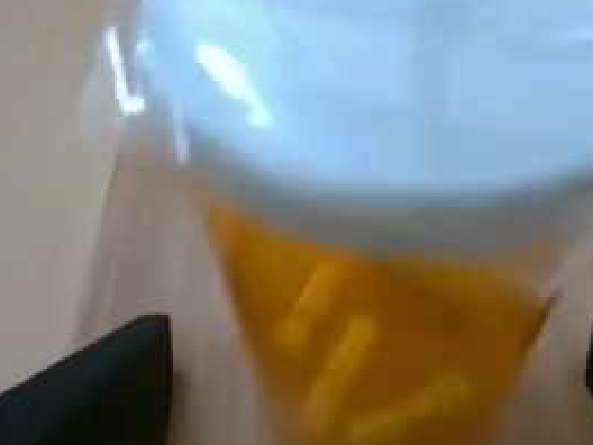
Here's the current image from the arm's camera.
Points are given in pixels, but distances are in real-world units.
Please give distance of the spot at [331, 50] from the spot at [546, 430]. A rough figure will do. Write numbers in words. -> seventy-three millimetres
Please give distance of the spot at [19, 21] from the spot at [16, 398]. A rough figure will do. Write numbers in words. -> one hundred eleven millimetres
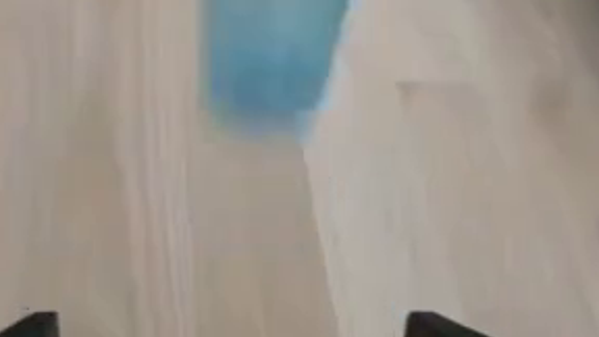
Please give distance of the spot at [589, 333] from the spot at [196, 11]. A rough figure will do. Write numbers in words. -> two hundred five millimetres
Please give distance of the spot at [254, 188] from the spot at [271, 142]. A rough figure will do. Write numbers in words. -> twenty-four millimetres
